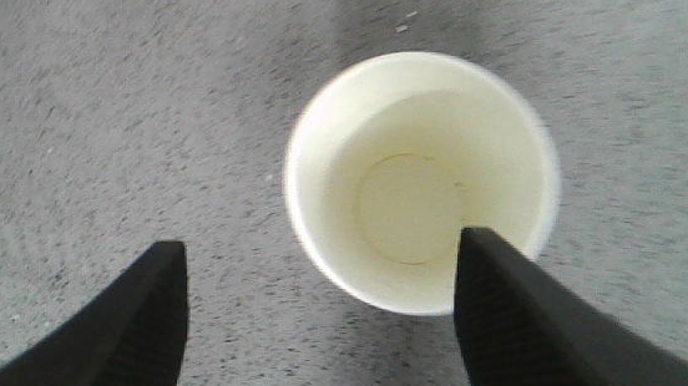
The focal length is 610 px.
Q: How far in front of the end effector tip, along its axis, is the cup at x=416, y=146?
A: Looks like 18.2 centimetres.
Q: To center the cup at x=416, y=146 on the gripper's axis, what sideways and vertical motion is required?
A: Go 5.2 centimetres right and 5.5 centimetres down.
